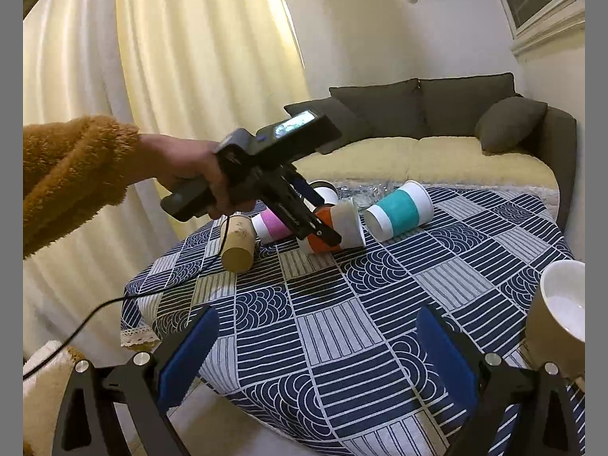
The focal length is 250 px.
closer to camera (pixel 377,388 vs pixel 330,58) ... Pixel 377,388
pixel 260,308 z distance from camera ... 0.290 m
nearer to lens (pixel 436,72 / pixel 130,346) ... Pixel 130,346
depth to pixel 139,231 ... 0.797 m
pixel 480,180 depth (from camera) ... 0.607 m
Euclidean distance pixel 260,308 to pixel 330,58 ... 1.625 m
